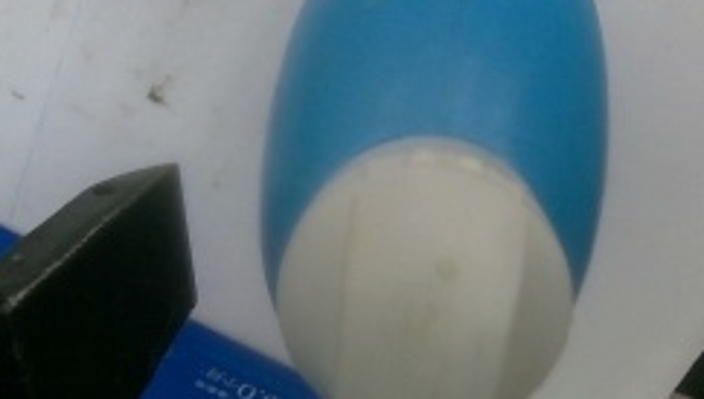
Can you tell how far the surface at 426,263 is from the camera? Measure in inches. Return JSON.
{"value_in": 2.5}
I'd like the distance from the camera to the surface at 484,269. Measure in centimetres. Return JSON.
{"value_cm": 6.2}
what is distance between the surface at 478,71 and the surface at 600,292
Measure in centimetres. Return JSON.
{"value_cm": 21.3}
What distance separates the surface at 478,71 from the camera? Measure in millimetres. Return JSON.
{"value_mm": 81}
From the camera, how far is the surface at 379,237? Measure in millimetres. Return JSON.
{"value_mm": 65}
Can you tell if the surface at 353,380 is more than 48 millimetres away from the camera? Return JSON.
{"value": true}
